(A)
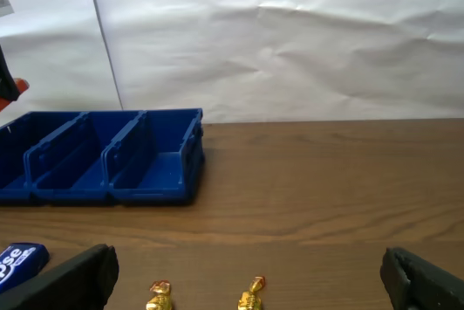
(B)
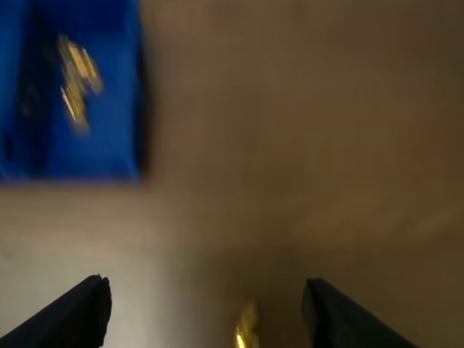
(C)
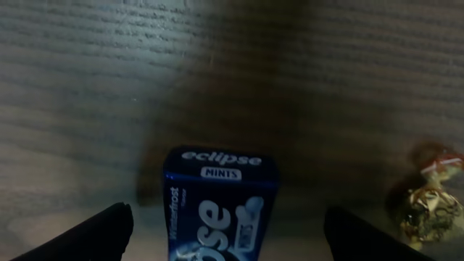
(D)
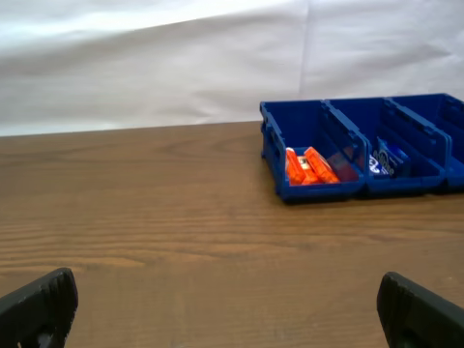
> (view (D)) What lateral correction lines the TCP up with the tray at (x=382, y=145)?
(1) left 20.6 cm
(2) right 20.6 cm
(2) right 20.6 cm
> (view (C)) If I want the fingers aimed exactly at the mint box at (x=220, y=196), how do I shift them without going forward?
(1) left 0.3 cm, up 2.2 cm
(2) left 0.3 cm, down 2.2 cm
(1) left 0.3 cm, up 2.2 cm
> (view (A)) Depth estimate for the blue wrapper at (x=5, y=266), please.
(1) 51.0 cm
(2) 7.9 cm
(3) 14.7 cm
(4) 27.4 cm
(4) 27.4 cm
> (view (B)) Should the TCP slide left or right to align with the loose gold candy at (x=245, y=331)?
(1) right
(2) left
(1) right
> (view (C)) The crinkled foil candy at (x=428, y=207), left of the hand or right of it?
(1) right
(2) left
(1) right
